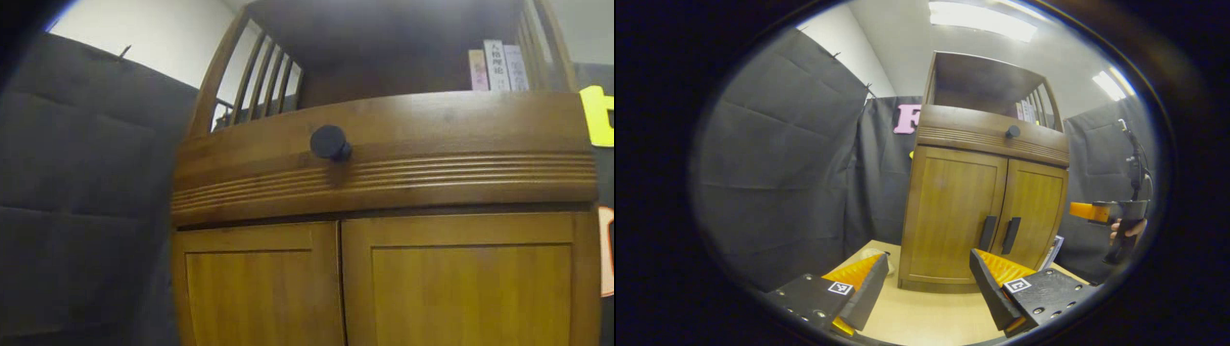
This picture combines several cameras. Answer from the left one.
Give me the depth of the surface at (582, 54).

915 mm.

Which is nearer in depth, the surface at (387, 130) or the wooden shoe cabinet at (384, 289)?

The wooden shoe cabinet at (384, 289).

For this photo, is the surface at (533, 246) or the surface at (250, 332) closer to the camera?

The surface at (533, 246).

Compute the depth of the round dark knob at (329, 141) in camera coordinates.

350 mm.

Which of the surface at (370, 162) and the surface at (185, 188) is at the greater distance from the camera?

The surface at (185, 188).

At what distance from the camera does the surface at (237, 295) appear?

393 mm.

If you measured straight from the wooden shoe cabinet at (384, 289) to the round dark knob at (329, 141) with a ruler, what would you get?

184 mm.

